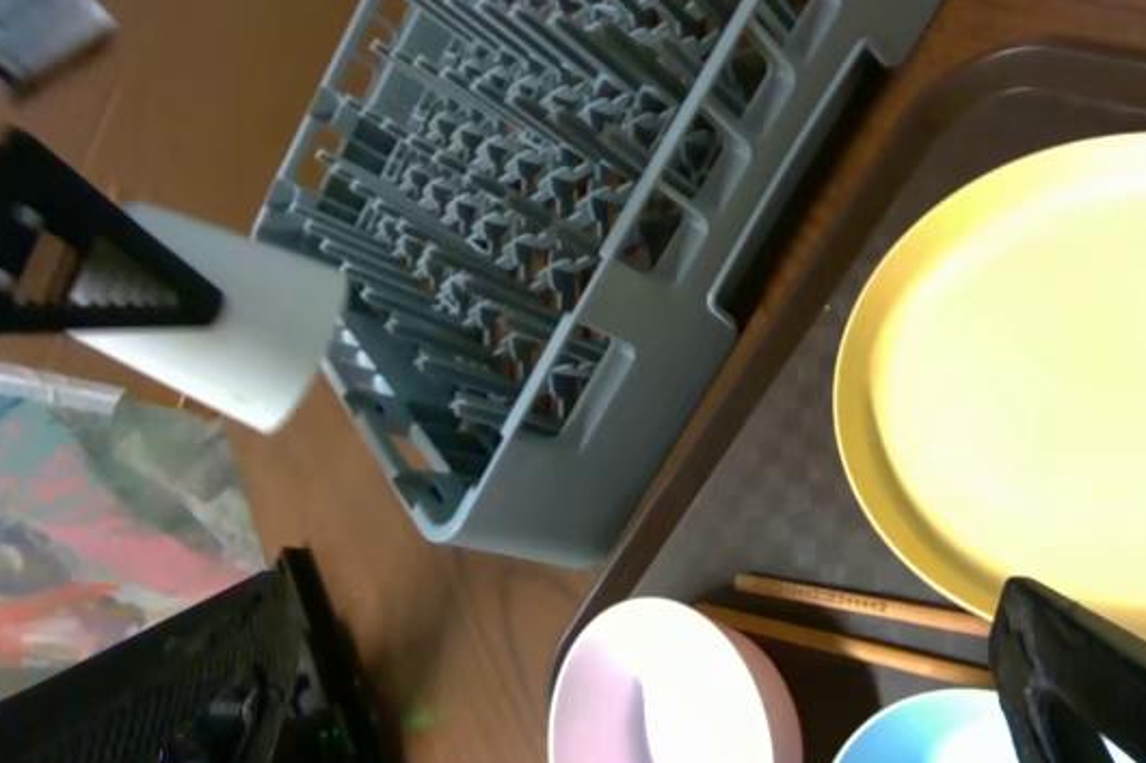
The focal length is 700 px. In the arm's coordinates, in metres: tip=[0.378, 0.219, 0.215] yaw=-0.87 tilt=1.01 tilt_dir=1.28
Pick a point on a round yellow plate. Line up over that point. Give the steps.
Round yellow plate: at (1086, 368)
Where the gripper would land: (1036, 640)
Error right in the picture ~ 0.034 m
Error up in the picture ~ 0.096 m
Picture right, in the arm's axes = (cos(yaw), sin(yaw)) = (cos(-0.87), sin(-0.87)) = (0.645, -0.764)
Picture up, in the arm's axes = (-sin(yaw), cos(yaw)) = (0.764, 0.645)
Move = error right * picture right + error up * picture up = 0.034 * (0.645, -0.764) + 0.096 * (0.764, 0.645) = (0.095, 0.036) m
Target = tip + move = (0.378, 0.219) + (0.095, 0.036) = (0.473, 0.255) m
Length of the move = sqrt(0.095**2 + 0.036**2) = 0.102 m
Lined up to begin with (within 0.02 m)? 0.102 >= 0.02, so no
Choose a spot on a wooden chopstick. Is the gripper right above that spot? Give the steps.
Wooden chopstick: at (941, 621)
Where the gripper would land: (1036, 640)
Error right in the picture ~ -0.032 m
Error up in the picture ~ 0.007 m
Picture right, in the arm's axes = (cos(yaw), sin(yaw)) = (cos(-0.87), sin(-0.87)) = (0.645, -0.764)
Picture up, in the arm's axes = (-sin(yaw), cos(yaw)) = (0.764, 0.645)
Move = error right * picture right + error up * picture up = -0.032 * (0.645, -0.764) + 0.007 * (0.764, 0.645) = (-0.015, 0.029) m
Target = tip + move = (0.378, 0.219) + (-0.015, 0.029) = (0.363, 0.248) m
Length of the move = sqrt((-0.015)**2 + 0.029**2) = 0.033 m
Lined up (within 0.02 m)? 0.033 >= 0.02, so no
